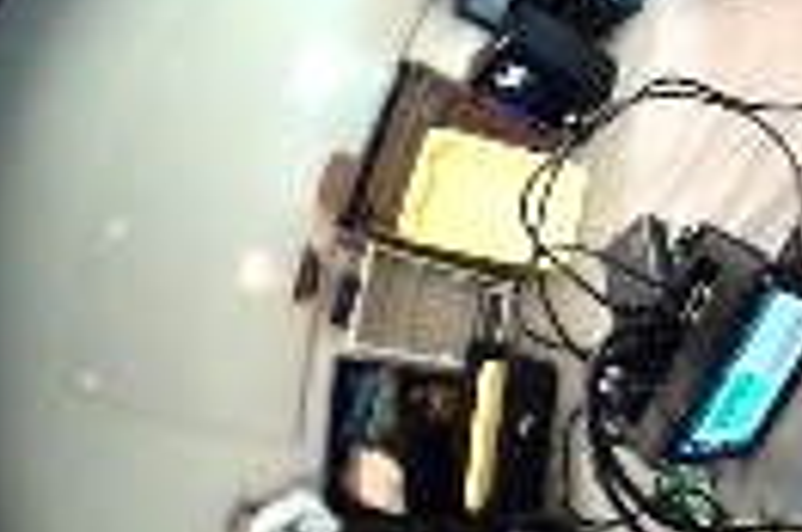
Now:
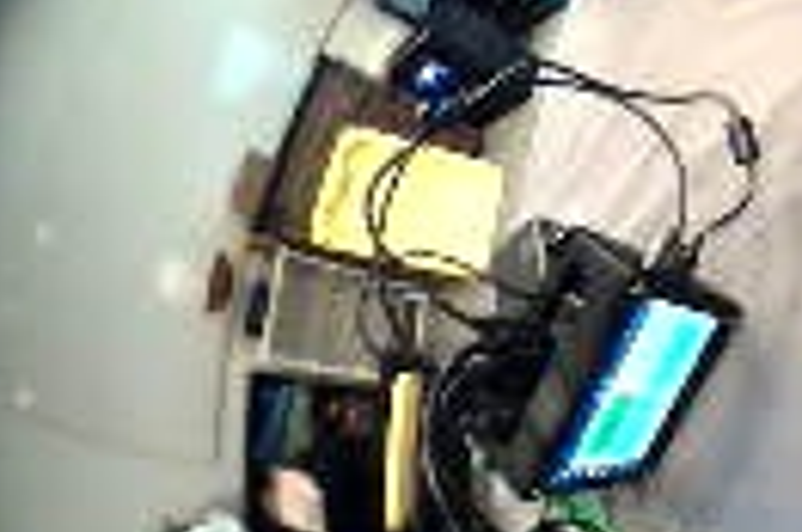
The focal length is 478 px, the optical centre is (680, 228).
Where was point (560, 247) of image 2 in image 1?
[693, 242]
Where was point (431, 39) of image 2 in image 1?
[511, 45]
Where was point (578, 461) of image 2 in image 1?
[700, 436]
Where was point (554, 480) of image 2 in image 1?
[678, 451]
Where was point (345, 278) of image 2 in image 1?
[434, 271]
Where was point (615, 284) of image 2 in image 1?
[747, 276]
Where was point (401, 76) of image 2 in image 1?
[483, 80]
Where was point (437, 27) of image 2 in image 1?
[516, 33]
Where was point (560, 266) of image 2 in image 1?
[692, 259]
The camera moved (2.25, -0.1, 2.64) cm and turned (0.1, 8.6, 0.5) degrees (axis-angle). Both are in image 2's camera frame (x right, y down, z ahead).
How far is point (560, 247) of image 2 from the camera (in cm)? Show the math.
Same point in image 1: (693, 242)
Lens distortion: small
With the camera's turn undone = (693, 242) rotated by (-0.1, -8.6, -0.5) degrees = (621, 243)
Disparity in x = 621 - 560 = 61 px
Pixels from centre = 621 - 680 = -59 px
Depth = (focal length * move right - pixels from centre * move ahead) / disparity = (478 * 2.25 - (-59) * 2.64) / 61 = (1075.5 - (-155.76)) / 61 = 1231.26 / 61 = 20.2 cm
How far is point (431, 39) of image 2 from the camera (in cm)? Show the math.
Same point in image 1: (511, 45)
Lens distortion: too large to triangulate
Estimated depth ≈ 180.1 cm
